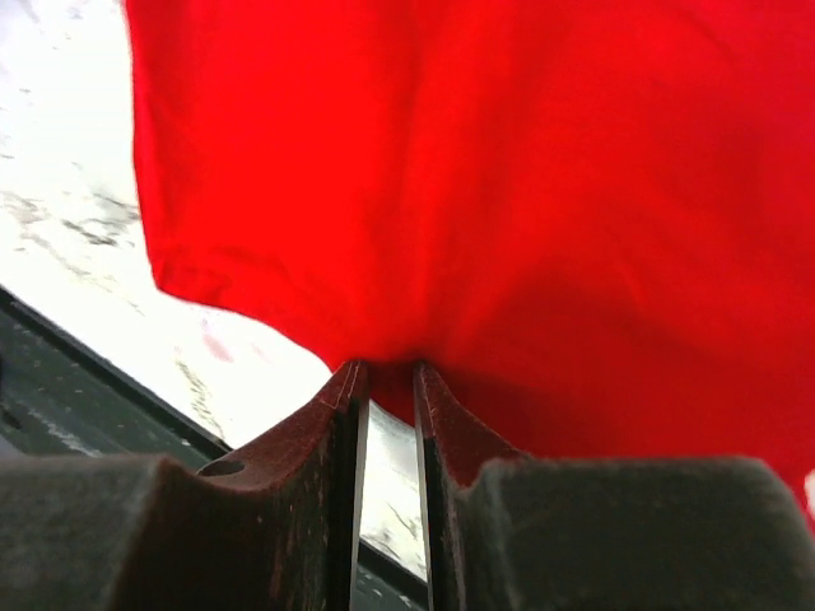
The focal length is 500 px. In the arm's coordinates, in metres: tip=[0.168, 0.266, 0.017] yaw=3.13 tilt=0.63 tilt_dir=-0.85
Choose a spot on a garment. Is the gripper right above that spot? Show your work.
Garment: pixel (548, 200)
Spot straight below the gripper: (395, 371)
Offset right in the picture ≈ 0.040 m
Offset up in the picture ≈ 0.054 m
Picture right, in the arm's axes = (cos(yaw), sin(yaw)) = (cos(3.13), sin(3.13)) = (-1.000, 0.012)
Picture up, in the arm's axes = (-sin(yaw), cos(yaw)) = (-0.012, -1.000)
Move = offset right × picture right + offset up × picture up = 0.040 × (-1.000, 0.012) + 0.054 × (-0.012, -1.000) = (-0.041, -0.054) m
New position = tip + move = (0.168, 0.266) + (-0.041, -0.054) = (0.127, 0.212) m
Length of the move = √((-0.041)² + (-0.054)²) = 0.068 m
Lined up (within 0.02 m)? 0.068 ≥ 0.02, so no
